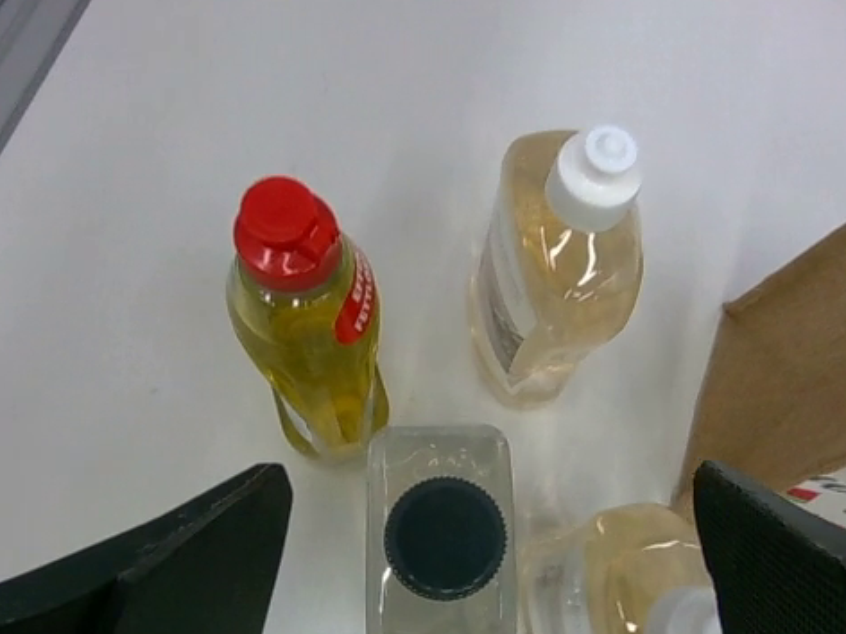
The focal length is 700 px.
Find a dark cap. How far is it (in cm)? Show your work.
Location: (443, 541)
Endpoints: (423, 480), (467, 596)
Apparent span = sqrt((467 - 423)^2 + (596 - 480)^2) = 124 px
True span: about 3.5 cm
Depth = focal length * true span / apparent span = 700 * 3.5 / 124 = 19.8 cm
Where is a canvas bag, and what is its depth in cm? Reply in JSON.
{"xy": [830, 362], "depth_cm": 30.9}
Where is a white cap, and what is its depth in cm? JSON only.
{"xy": [594, 178], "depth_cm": 23.2}
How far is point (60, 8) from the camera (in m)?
0.447
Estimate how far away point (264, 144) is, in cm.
42.2
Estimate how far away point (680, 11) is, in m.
0.490
